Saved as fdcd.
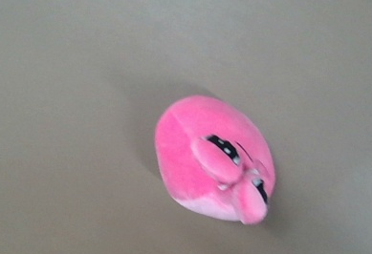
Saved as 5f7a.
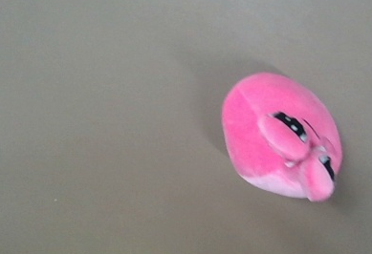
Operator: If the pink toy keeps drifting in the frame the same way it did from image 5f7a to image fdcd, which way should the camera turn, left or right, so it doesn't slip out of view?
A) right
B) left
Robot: B
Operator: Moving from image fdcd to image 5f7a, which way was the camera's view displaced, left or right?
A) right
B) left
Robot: B
